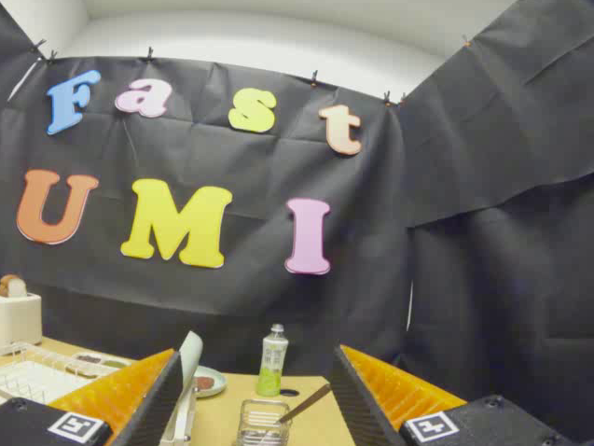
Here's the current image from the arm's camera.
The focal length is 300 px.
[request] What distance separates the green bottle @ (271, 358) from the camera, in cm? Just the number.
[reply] 63.8
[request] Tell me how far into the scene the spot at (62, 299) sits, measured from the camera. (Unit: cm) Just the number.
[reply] 74.5
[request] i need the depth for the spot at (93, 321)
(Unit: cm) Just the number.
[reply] 76.7
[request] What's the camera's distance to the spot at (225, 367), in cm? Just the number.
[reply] 87.1
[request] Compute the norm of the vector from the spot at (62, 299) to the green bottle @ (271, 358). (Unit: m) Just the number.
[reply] 0.733
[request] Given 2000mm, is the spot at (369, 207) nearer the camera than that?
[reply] Yes
